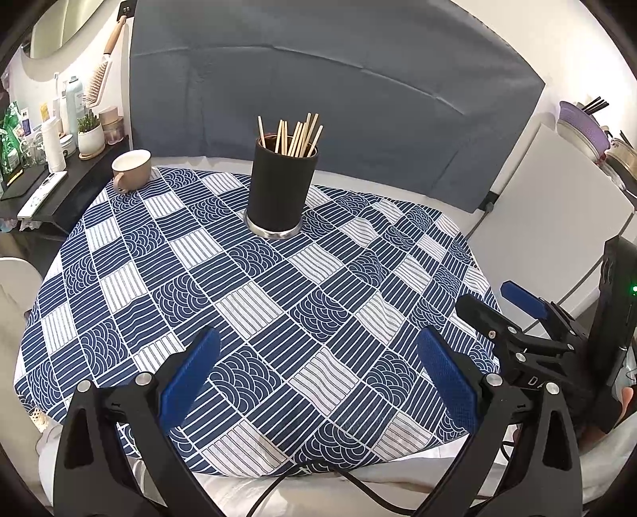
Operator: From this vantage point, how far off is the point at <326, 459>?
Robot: 8.9in
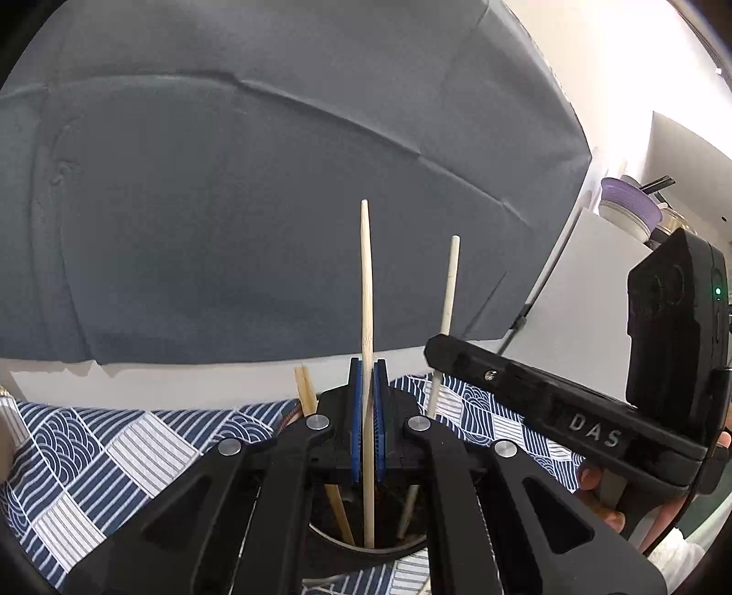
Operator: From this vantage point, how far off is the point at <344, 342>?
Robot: 16.4in
